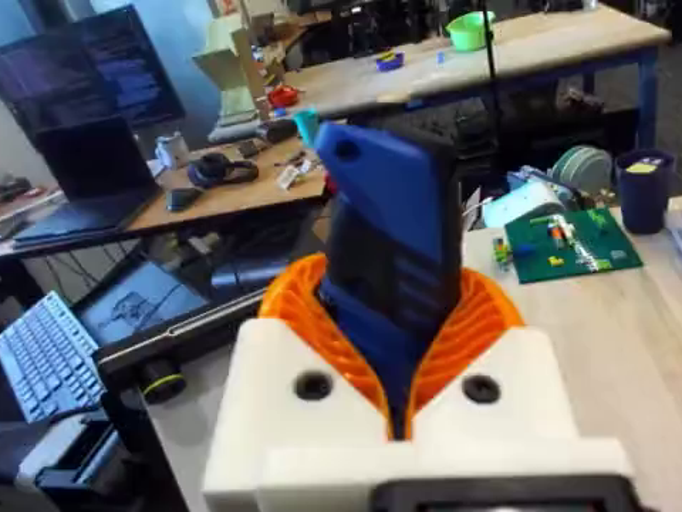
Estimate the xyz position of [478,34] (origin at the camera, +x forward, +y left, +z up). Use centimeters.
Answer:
(229.4, -62.0, 100.1)

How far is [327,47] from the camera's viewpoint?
4444 millimetres

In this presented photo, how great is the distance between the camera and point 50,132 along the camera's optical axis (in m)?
1.739

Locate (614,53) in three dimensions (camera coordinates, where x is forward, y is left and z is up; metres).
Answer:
(1.931, -1.063, 0.789)

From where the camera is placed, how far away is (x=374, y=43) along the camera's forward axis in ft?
9.064

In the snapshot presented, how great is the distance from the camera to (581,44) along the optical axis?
202.6 centimetres

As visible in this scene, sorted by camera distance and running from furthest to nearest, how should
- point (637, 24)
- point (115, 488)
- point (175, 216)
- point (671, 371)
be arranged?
point (637, 24), point (175, 216), point (671, 371), point (115, 488)

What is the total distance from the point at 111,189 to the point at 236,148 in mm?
437

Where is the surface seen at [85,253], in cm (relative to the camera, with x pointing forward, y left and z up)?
(270.5, 126.7, 1.2)

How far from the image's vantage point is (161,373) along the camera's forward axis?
0.257 metres

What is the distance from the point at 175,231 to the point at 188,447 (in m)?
1.345

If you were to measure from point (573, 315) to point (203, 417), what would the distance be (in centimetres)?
49.3

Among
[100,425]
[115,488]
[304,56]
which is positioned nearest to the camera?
[115,488]

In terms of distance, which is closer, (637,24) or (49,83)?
(49,83)

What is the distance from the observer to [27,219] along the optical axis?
6.075 ft

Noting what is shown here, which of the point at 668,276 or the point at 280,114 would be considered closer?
the point at 668,276

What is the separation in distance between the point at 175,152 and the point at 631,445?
1753 millimetres

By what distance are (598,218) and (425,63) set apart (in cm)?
181.3

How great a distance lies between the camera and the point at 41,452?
38.1 centimetres

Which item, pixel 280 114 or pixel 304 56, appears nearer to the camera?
pixel 280 114

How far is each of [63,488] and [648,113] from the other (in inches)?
89.78

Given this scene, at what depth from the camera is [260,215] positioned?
4.803ft

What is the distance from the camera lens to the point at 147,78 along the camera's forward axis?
5.693 feet
